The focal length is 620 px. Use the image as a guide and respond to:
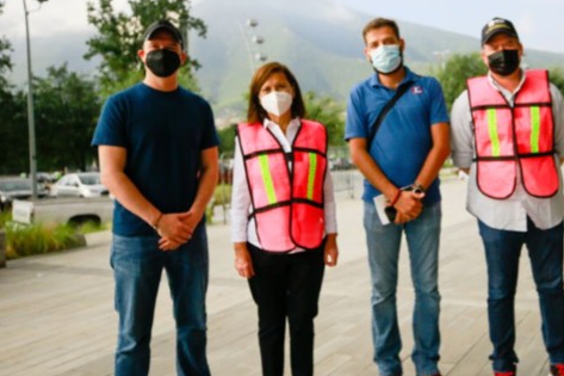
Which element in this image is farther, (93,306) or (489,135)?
(93,306)

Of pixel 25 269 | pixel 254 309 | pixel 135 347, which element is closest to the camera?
pixel 135 347

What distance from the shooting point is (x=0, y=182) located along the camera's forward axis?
29183 millimetres

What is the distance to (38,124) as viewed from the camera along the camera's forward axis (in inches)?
2022

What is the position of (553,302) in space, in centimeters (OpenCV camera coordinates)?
(163, 68, 360)

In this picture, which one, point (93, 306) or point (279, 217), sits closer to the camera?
point (279, 217)

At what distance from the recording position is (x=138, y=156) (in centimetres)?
322

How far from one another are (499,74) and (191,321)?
2273mm

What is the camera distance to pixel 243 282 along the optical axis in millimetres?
7423

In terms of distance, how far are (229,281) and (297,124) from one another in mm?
4557

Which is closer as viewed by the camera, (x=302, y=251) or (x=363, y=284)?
(x=302, y=251)

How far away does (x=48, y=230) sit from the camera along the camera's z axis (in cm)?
1152

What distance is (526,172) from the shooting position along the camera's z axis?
3484 millimetres

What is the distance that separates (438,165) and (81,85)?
56054 millimetres

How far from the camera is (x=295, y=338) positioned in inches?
134

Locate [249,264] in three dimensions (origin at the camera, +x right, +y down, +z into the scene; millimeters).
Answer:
(-172, 415, 3366)

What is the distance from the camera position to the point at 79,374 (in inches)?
178

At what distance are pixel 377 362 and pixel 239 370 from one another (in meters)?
1.10

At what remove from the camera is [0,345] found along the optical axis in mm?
5408

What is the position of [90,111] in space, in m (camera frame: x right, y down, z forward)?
(-16.20, -6.46, 53.28)

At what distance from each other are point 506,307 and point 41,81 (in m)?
57.4

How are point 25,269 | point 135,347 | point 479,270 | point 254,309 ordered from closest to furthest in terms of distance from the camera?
point 135,347, point 254,309, point 479,270, point 25,269

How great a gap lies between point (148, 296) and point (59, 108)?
5350 cm
